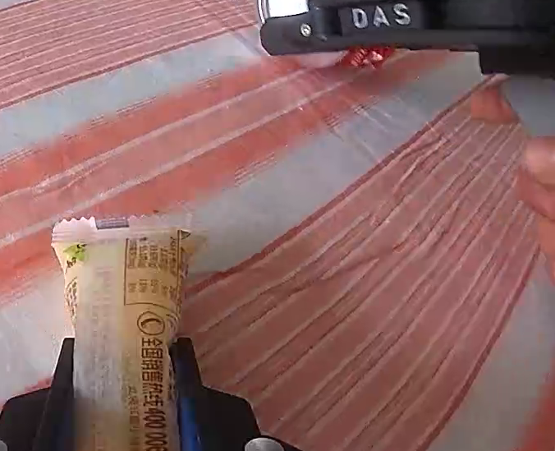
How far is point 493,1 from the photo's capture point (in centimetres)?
13.1

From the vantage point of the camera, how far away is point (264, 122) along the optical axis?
8.42 inches

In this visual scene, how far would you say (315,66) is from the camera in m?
0.26

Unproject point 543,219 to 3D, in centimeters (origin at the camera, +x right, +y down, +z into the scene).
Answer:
(10.7, -0.3, 18.0)

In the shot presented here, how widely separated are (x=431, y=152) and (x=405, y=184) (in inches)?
1.46

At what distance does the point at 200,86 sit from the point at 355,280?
4.38 inches

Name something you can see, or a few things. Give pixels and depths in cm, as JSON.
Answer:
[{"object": "beige snack wrapper", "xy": [125, 336], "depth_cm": 10.4}]

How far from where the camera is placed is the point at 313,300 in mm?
160

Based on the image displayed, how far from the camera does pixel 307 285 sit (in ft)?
0.54

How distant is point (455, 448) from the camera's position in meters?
0.14

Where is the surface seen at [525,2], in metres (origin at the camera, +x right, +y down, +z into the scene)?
(0.078, -0.063, 0.127)

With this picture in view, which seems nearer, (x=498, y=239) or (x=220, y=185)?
(x=220, y=185)

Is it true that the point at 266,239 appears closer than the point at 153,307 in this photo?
No

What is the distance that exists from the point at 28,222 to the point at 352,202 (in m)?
0.12

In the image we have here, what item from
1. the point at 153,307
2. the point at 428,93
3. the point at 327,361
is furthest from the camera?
the point at 428,93

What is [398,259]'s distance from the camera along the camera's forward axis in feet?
0.61

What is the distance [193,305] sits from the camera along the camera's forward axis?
14.5cm

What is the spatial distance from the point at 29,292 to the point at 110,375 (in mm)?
50
